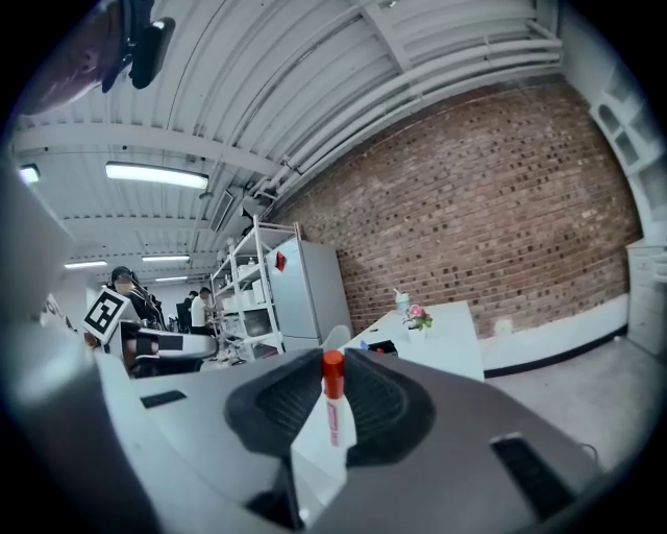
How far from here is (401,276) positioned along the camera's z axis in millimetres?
1355

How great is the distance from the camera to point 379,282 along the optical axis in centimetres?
148.8

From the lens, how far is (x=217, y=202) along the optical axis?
231.4cm

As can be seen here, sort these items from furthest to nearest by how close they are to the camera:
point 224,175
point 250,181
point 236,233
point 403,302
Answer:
point 236,233, point 250,181, point 224,175, point 403,302

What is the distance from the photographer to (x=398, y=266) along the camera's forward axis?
1.371 m

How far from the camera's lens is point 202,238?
10.551 ft

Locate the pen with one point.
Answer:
(331, 408)

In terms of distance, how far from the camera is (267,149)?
1661 mm

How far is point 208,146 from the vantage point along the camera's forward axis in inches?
47.84

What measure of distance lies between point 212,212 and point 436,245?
3.607 meters

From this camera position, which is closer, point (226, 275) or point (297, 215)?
point (297, 215)

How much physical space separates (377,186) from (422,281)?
1.002 meters

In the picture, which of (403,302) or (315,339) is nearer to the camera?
(403,302)

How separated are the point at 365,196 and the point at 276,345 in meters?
1.787

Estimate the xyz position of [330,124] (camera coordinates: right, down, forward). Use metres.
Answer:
(-0.039, -1.376, 1.194)

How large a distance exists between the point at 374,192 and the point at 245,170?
1859mm

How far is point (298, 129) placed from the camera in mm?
1495

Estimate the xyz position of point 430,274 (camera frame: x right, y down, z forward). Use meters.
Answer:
(0.803, 0.051, 1.200)
